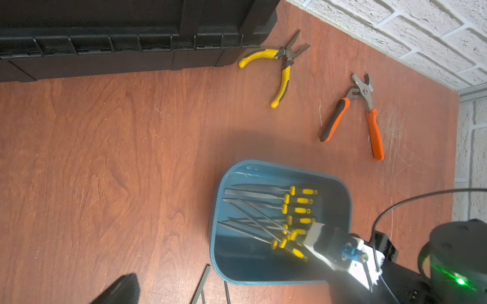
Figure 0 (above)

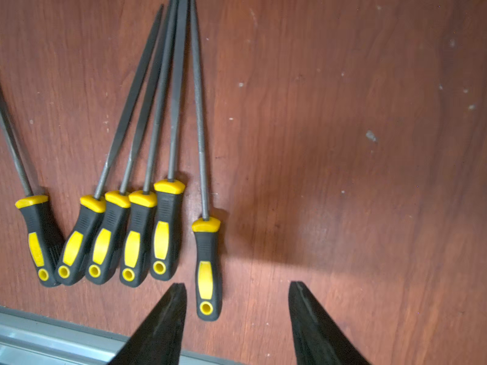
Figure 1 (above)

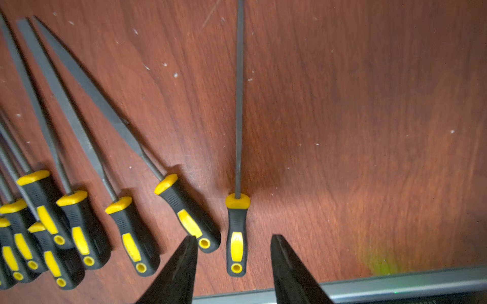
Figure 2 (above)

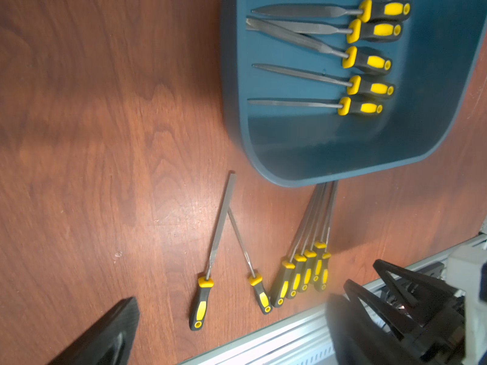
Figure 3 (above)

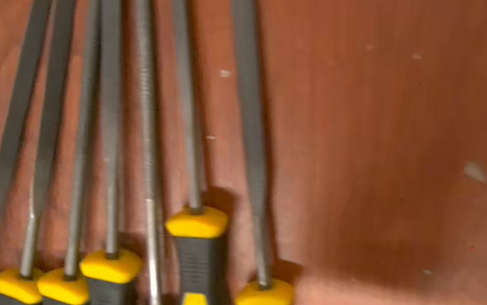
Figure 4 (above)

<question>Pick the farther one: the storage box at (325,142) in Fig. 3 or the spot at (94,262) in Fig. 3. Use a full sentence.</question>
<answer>In terms of distance to the camera, between the storage box at (325,142) in Fig. 3 and the spot at (94,262) in Fig. 3 the larger belongs to the storage box at (325,142) in Fig. 3.</answer>
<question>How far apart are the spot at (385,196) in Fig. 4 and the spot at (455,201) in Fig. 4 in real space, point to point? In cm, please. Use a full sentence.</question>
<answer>The distance of the spot at (385,196) in Fig. 4 from the spot at (455,201) in Fig. 4 is about 2.0cm.</answer>
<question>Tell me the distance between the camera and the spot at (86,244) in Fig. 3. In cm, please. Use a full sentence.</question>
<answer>The image puts the spot at (86,244) in Fig. 3 at a depth of 17.1cm.</answer>
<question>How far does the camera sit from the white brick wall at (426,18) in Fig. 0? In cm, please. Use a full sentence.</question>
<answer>The depth of the white brick wall at (426,18) in Fig. 0 is 46.8cm.</answer>
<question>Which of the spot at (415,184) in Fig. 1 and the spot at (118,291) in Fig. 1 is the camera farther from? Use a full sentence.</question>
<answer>When the spot at (415,184) in Fig. 1 and the spot at (118,291) in Fig. 1 are compared by camera distance, the farther is the spot at (118,291) in Fig. 1.</answer>
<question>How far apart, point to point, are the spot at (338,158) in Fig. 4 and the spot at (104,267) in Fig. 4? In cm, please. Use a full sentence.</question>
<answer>The distance from the spot at (338,158) in Fig. 4 to the spot at (104,267) in Fig. 4 is 8.1cm.</answer>
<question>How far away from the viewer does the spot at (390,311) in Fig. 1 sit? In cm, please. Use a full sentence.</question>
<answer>The spot at (390,311) in Fig. 1 is at a depth of 13.0cm.</answer>
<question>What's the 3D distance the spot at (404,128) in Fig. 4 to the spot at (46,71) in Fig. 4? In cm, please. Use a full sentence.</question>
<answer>The segment joining the spot at (404,128) in Fig. 4 and the spot at (46,71) in Fig. 4 has a length of 10.9cm.</answer>
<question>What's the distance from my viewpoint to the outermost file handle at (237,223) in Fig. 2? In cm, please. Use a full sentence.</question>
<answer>Measured from the camera, the outermost file handle at (237,223) in Fig. 2 is 12.0cm away.</answer>
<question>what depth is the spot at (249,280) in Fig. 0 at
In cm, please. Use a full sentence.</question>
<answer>The camera is separated from the spot at (249,280) in Fig. 0 by 28.6cm.</answer>
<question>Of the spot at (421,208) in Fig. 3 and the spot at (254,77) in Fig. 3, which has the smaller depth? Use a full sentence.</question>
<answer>Between the spot at (421,208) in Fig. 3 and the spot at (254,77) in Fig. 3, the one closer to the camera is the spot at (254,77) in Fig. 3.</answer>
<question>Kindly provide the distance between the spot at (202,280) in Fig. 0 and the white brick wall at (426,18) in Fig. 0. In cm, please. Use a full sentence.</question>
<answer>The distance from the spot at (202,280) in Fig. 0 to the white brick wall at (426,18) in Fig. 0 is 65.7cm.</answer>
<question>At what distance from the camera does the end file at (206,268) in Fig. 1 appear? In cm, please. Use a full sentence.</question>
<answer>The distance from the camera to the end file at (206,268) in Fig. 1 is 12.3cm.</answer>
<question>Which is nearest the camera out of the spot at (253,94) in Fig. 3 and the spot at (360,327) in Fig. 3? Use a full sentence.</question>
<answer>For the spot at (253,94) in Fig. 3 versus the spot at (360,327) in Fig. 3, closer to the camera is the spot at (360,327) in Fig. 3.</answer>
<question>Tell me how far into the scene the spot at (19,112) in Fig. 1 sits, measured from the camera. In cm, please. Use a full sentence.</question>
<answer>The spot at (19,112) in Fig. 1 appears at a camera distance of 13.4cm.</answer>
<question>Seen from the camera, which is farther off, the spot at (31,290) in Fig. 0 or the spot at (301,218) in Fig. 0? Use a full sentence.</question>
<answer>Of the spot at (31,290) in Fig. 0 and the spot at (301,218) in Fig. 0, the more distant from the viewpoint is the spot at (301,218) in Fig. 0.</answer>
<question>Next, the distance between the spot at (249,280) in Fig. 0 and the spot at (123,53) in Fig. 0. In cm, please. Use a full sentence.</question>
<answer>The spot at (123,53) in Fig. 0 lies at a distance from the spot at (249,280) in Fig. 0 of about 31.0cm.</answer>
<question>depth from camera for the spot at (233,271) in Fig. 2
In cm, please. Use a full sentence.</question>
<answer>From the lens, the spot at (233,271) in Fig. 2 is about 12.7cm away.</answer>
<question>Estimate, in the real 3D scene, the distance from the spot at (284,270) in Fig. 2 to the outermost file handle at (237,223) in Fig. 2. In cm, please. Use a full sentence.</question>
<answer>The Euclidean distance from the spot at (284,270) in Fig. 2 to the outermost file handle at (237,223) in Fig. 2 measures 4.7cm.</answer>
